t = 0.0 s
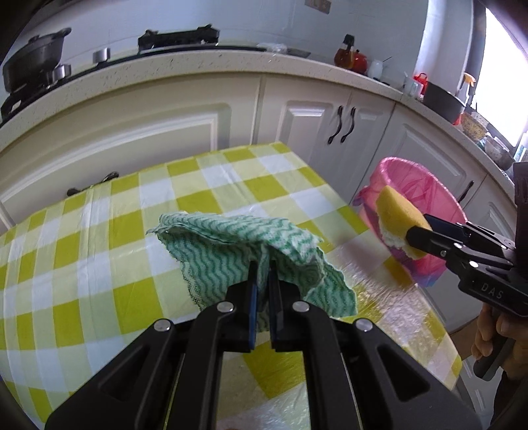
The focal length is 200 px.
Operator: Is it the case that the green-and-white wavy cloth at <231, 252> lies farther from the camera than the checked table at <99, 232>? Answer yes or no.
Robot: No.
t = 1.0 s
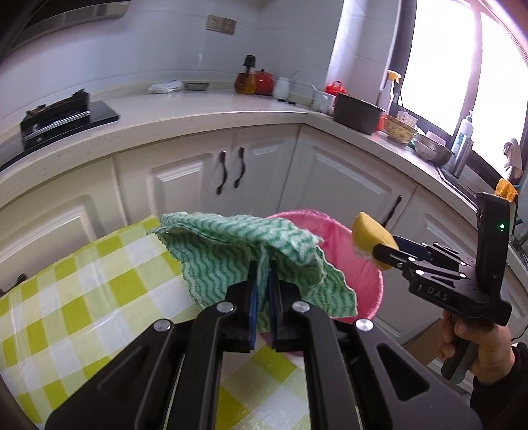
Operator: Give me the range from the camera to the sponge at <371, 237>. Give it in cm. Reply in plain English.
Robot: Relative to the camera, the sponge at <371, 237> sits at a depth of 19.9 centimetres.
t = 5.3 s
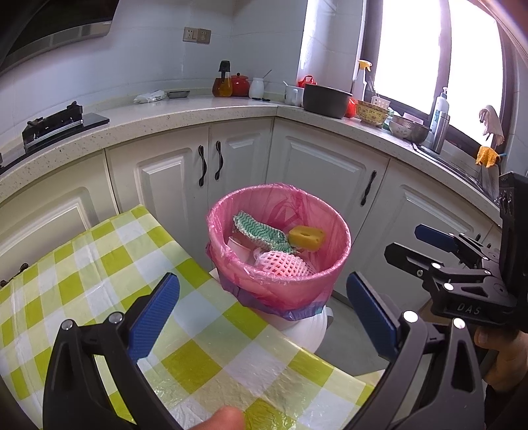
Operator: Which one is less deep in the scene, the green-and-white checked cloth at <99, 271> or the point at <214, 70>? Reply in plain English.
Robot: The nearer to the camera, of the green-and-white checked cloth at <99, 271> and the point at <214, 70>, is the green-and-white checked cloth at <99, 271>.
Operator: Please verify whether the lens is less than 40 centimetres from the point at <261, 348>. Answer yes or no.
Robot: Yes.
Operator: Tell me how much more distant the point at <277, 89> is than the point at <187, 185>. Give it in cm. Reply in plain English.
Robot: The point at <277, 89> sits deeper in the scene than the point at <187, 185>, by 29.0 centimetres.
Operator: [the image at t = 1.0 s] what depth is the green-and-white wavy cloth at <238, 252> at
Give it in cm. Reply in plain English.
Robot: The depth of the green-and-white wavy cloth at <238, 252> is 13.7 centimetres.
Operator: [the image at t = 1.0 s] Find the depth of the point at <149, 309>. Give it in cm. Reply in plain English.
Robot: The point at <149, 309> sits 24.5 centimetres from the camera.
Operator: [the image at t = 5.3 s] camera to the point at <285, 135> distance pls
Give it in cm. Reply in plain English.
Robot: Measured from the camera, the point at <285, 135> is 72.1 centimetres away.
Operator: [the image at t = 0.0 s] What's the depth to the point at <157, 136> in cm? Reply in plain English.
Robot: The camera sees the point at <157, 136> at a depth of 31.8 centimetres.
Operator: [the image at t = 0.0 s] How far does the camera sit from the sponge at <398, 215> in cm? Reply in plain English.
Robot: The picture puts the sponge at <398, 215> at a depth of 14.3 centimetres.
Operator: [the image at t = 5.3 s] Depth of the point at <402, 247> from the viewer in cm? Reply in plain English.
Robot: The camera is separated from the point at <402, 247> by 13.3 centimetres.
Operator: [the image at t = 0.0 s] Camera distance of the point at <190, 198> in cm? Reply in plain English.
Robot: Judging by eye, the point at <190, 198> is 29.0 centimetres from the camera.
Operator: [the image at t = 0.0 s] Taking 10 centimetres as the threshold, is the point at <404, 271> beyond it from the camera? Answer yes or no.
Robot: Yes.
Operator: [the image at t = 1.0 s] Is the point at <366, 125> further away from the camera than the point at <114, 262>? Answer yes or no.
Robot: Yes.
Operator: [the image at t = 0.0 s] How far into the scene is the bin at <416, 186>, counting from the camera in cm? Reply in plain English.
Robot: The bin at <416, 186> has a depth from the camera of 37.2 centimetres.
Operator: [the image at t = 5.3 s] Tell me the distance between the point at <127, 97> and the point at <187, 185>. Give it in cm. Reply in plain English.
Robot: The estimated distance from the point at <187, 185> to the point at <127, 97> is 62.0 centimetres.
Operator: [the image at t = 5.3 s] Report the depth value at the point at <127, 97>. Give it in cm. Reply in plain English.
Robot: The scene depth at the point at <127, 97> is 66.1 centimetres.
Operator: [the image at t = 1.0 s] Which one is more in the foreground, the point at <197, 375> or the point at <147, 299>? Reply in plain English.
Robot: Looking at the point at <197, 375> and the point at <147, 299>, what sits nearer the lens is the point at <197, 375>.
